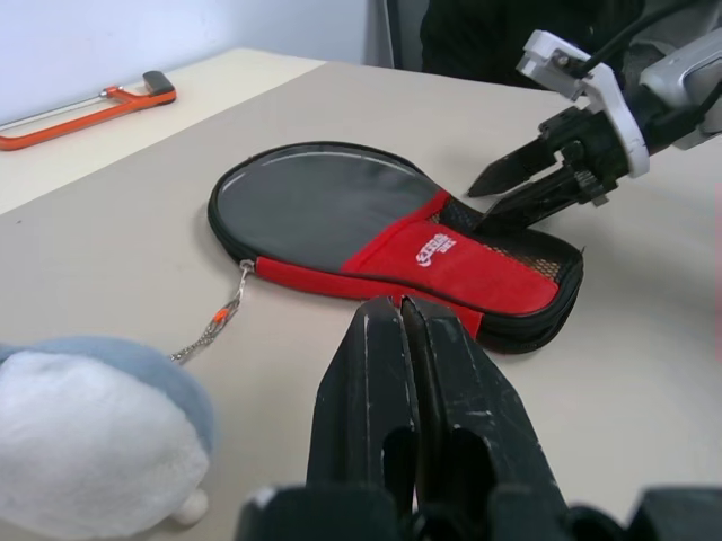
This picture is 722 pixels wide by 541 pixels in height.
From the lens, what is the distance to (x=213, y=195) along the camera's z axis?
356 mm

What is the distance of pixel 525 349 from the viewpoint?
0.809ft

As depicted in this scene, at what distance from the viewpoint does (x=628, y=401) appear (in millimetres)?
225

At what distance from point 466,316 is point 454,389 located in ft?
0.620

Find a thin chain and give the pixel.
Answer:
[220,320]

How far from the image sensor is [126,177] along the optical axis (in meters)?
0.410

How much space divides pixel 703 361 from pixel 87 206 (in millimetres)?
451

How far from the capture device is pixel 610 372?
239 millimetres

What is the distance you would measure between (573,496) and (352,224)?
0.705ft

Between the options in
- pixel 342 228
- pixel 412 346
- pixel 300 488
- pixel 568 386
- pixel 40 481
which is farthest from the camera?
pixel 342 228

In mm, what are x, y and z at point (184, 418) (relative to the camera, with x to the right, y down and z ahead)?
(-62, 52, 156)

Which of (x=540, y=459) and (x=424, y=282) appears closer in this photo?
(x=540, y=459)

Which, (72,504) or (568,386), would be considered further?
(568,386)

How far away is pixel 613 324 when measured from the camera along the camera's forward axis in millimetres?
267

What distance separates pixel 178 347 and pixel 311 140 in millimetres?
294

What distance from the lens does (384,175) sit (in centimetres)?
39.1

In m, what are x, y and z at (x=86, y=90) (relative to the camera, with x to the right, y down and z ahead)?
(-0.391, -0.261, 0.625)

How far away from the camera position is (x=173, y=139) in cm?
48.0
